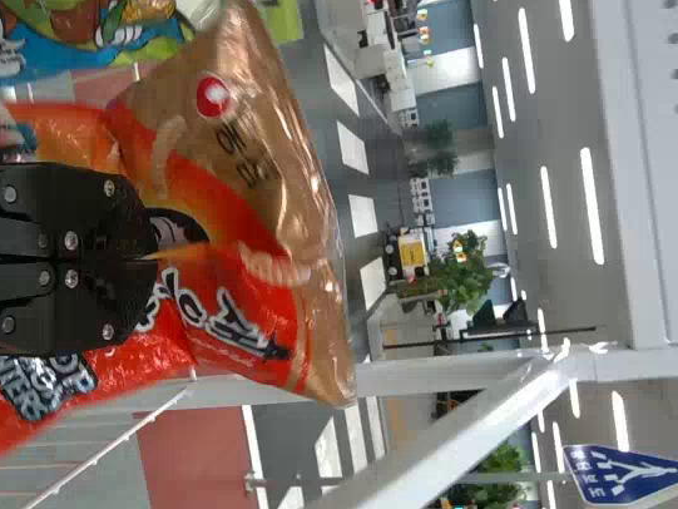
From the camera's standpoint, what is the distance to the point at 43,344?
0.118m

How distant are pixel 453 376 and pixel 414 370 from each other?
21 mm

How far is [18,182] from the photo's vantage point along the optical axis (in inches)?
4.26

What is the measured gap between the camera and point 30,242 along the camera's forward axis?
0.361 feet

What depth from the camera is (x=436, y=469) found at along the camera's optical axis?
16.0 centimetres

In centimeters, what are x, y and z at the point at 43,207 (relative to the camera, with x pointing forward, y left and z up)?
(11.6, 7.1, 1.1)

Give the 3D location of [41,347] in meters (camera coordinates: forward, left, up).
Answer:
(0.118, 0.073, -0.023)

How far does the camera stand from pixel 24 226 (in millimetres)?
108

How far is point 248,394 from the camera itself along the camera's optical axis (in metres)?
0.303

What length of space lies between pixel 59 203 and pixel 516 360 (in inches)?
9.07

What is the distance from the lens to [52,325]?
0.119m

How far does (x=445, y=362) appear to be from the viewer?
0.277 meters

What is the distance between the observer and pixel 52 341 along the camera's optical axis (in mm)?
120

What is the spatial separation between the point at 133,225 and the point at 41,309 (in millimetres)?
44

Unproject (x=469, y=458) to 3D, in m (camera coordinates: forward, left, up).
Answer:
(0.175, -0.046, -0.072)
